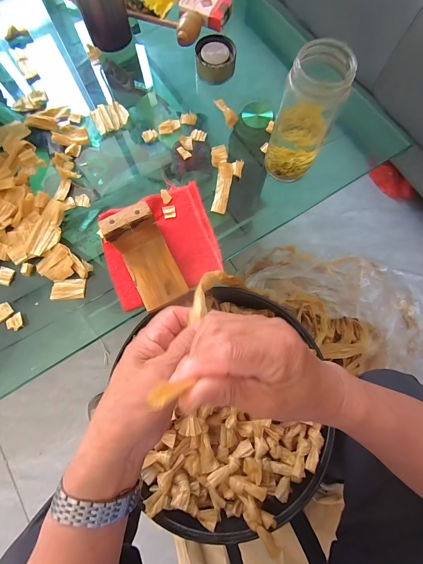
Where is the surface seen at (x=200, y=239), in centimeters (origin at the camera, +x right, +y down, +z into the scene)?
(-1.5, -6.1, 37.0)

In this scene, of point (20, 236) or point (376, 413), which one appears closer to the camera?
point (376, 413)

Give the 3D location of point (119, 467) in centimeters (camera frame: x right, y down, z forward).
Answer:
(-7.1, 14.2, 20.1)

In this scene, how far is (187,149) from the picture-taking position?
0.411 meters

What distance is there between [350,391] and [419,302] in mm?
700

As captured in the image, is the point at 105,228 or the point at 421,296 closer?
the point at 105,228

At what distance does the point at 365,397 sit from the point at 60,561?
0.834 feet

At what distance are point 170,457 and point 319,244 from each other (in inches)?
27.46

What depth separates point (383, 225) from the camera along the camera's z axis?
83.0 cm

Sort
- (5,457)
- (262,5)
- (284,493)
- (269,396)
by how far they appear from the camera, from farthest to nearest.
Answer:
(262,5) > (5,457) > (284,493) > (269,396)

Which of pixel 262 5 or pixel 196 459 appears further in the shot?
pixel 262 5

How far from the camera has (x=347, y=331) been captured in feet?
2.406

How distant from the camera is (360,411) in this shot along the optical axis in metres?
0.207

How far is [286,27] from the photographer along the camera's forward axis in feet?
2.522

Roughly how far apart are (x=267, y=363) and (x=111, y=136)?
0.756m

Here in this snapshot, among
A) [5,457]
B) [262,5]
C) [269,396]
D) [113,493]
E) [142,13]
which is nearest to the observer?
[269,396]

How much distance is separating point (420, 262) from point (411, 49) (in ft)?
1.835

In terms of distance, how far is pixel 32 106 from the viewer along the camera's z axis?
42.9cm

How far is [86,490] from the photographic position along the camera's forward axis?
0.627 feet

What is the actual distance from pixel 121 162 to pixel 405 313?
913mm

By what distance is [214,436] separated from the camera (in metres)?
0.384

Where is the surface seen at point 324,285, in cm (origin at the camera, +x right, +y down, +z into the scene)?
(32.3, 0.8, 74.0)

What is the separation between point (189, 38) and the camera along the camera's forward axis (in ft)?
1.431
